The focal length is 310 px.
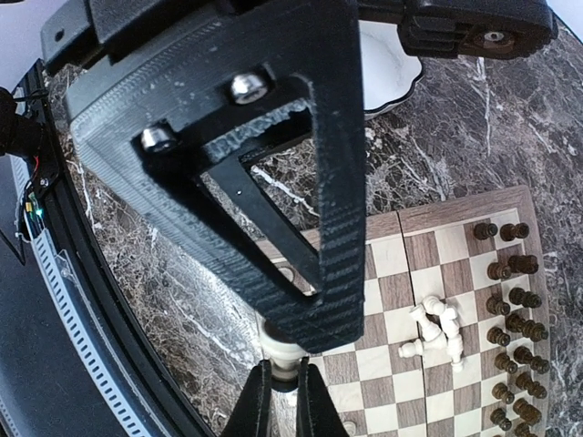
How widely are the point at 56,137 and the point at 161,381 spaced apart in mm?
388

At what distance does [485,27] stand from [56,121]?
546 mm

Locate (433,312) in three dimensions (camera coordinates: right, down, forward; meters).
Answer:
(0.128, 0.080, 0.237)

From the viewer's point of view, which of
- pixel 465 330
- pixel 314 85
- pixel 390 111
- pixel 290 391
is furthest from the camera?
pixel 390 111

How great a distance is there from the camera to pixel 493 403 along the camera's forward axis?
22.1 cm

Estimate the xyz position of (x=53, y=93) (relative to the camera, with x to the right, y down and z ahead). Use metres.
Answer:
(-0.396, -0.217, 0.407)

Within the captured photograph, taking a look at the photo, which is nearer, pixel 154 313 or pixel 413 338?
pixel 413 338

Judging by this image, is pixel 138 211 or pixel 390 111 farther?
pixel 390 111

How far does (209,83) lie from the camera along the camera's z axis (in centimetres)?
5.2

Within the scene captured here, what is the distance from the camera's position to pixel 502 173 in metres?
0.268

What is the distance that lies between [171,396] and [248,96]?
36.4 centimetres

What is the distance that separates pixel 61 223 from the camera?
1.192ft

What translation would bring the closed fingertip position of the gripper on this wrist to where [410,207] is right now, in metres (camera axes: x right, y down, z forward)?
(0.112, -0.063, 0.167)

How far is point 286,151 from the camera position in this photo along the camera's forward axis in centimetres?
31.2

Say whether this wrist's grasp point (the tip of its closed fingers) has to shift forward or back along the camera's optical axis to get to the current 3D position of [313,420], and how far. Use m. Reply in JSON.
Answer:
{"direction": "back", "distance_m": 0.030}

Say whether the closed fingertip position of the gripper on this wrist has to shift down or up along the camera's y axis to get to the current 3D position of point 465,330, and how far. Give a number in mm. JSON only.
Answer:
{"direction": "down", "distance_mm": 48}

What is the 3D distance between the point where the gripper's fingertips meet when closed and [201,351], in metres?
0.249

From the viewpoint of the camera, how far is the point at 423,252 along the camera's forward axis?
0.832 feet

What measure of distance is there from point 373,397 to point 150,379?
25.1 centimetres

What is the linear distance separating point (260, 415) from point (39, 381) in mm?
527

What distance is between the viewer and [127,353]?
32.9 cm

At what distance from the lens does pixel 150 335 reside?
0.322 meters

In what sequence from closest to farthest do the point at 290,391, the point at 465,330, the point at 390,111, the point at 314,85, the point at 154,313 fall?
the point at 314,85 → the point at 290,391 → the point at 465,330 → the point at 390,111 → the point at 154,313

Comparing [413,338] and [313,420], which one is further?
[413,338]

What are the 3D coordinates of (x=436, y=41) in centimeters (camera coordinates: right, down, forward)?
(4.9, -5.6, 8.0)

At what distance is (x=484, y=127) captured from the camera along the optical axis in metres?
0.276
